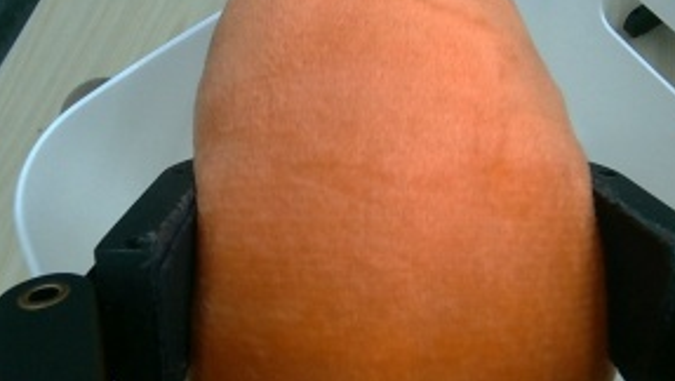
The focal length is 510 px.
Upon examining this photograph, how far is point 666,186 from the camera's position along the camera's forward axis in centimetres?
24.8

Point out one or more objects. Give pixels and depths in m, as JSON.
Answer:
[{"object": "drumstick", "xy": [389, 182], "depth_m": 0.068}]

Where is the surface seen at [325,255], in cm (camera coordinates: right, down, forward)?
(-0.1, 0.8, 6.7)

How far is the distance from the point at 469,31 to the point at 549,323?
1.73 inches

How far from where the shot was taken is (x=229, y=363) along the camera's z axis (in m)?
0.07

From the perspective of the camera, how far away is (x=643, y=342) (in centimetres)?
7.3

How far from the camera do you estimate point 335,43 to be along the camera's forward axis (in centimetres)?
7.4

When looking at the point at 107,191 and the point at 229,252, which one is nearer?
the point at 229,252

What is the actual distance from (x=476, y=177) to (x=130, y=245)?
47 mm

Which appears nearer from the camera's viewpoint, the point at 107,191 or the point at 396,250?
the point at 396,250

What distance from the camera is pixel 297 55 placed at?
7.4 centimetres

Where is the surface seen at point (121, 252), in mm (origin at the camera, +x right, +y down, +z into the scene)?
(-27, 8, 65)

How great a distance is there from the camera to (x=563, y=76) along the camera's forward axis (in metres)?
0.27

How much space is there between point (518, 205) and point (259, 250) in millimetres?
36

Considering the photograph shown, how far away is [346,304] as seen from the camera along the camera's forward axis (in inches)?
2.58

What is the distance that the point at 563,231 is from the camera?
0.07m

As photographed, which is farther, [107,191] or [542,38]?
[542,38]

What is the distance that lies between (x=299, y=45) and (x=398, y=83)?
16 mm
